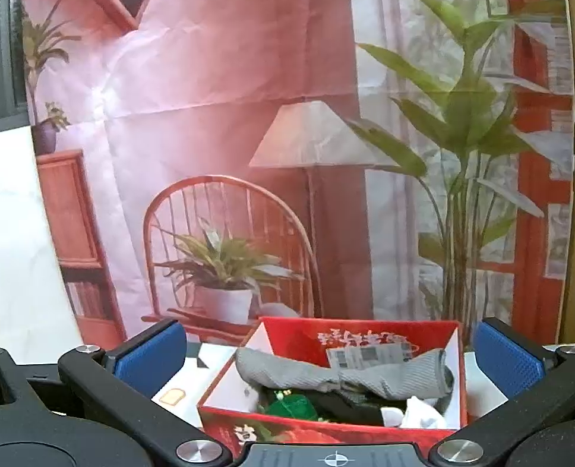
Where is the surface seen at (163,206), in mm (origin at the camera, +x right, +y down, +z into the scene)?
(-274, -58, 957)

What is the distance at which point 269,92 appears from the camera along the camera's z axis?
0.801 meters

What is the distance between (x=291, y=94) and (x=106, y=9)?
48.6cm

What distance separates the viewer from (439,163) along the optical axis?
0.751m

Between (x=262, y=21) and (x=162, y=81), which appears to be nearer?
(x=262, y=21)

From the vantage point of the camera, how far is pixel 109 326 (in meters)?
1.134

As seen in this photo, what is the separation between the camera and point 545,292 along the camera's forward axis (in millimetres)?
753

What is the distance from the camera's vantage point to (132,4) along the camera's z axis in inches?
32.49

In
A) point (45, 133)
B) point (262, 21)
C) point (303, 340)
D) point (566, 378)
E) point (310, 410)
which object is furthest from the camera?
point (45, 133)

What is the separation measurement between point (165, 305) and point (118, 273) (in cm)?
14.9

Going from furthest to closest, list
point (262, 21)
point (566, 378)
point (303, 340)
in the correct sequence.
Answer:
point (262, 21) → point (303, 340) → point (566, 378)

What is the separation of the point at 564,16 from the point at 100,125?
0.976 metres

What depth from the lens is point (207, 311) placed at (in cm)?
101.4

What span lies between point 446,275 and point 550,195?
252 mm

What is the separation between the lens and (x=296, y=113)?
2.619 feet

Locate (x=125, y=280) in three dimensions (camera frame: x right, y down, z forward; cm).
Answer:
(-40.9, 11.8, 106.6)

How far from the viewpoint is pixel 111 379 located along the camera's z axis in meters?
0.080

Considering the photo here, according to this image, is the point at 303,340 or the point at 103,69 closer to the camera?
the point at 303,340

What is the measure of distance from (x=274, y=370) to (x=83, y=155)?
72.3 centimetres

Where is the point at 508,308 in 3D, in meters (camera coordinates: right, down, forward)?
(0.430, 0.152, 0.788)

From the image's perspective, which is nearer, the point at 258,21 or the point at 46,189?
the point at 258,21

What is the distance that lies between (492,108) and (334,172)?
1.022ft

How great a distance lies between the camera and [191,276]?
995mm
